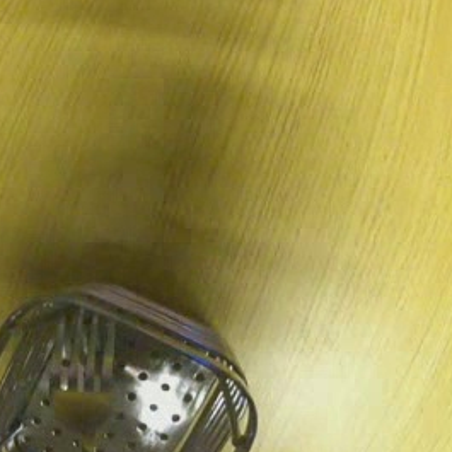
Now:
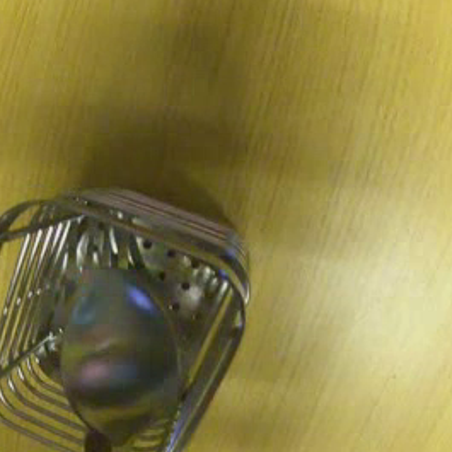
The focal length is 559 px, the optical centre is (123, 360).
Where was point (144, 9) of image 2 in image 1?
[152, 98]
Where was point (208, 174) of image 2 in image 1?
[195, 273]
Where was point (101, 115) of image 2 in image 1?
[95, 202]
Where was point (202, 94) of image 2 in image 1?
[198, 191]
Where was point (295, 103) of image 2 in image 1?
[288, 207]
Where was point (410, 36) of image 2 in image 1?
[403, 147]
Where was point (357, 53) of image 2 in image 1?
[352, 162]
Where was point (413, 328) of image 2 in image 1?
[378, 429]
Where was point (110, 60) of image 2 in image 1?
[111, 147]
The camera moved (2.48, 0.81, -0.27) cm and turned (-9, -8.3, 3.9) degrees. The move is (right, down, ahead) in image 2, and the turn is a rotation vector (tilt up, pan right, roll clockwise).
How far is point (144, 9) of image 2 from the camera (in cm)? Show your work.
In image 1: (152, 98)
Lens distortion: too large to triangulate
Depth by eye ≈ 20.5 cm
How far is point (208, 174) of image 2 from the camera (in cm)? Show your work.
In image 1: (195, 273)
Lens distortion: too large to triangulate
Depth by eye ≈ 23.0 cm
